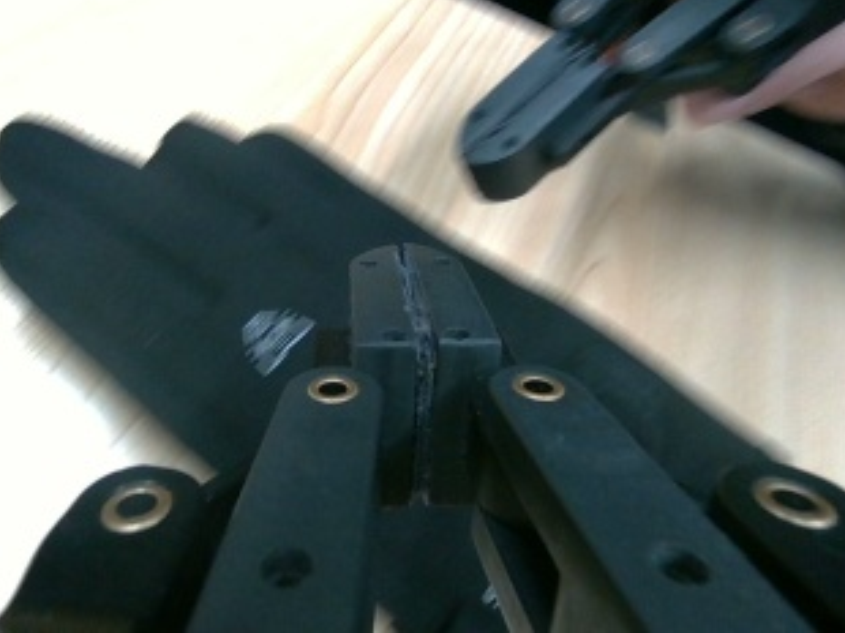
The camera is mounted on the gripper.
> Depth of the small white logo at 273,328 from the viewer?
Roughly 149 mm
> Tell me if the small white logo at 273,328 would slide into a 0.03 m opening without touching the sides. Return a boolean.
True
